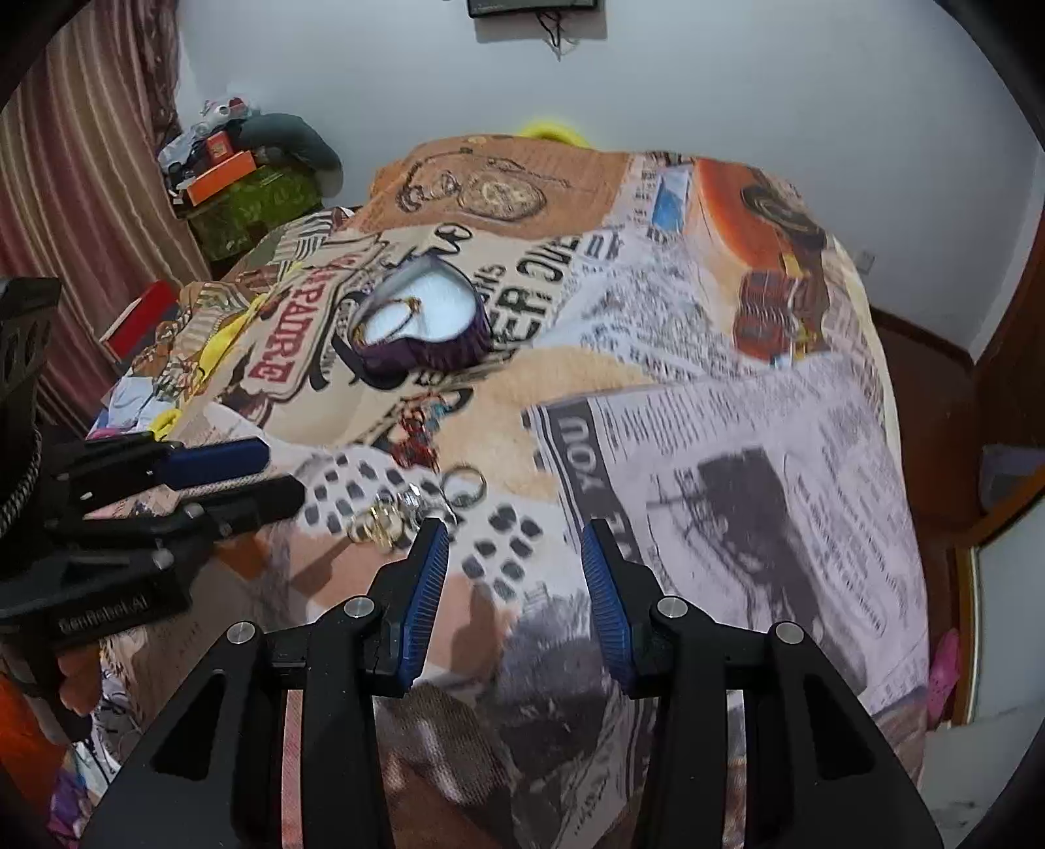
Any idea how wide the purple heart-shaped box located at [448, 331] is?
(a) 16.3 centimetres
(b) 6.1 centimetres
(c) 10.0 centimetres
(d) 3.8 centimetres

(c)

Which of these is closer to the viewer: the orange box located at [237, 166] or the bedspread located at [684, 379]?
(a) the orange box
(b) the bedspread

(b)

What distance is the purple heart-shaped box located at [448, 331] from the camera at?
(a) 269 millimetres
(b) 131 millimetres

(a)

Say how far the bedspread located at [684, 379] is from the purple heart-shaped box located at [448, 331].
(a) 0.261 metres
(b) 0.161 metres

(b)

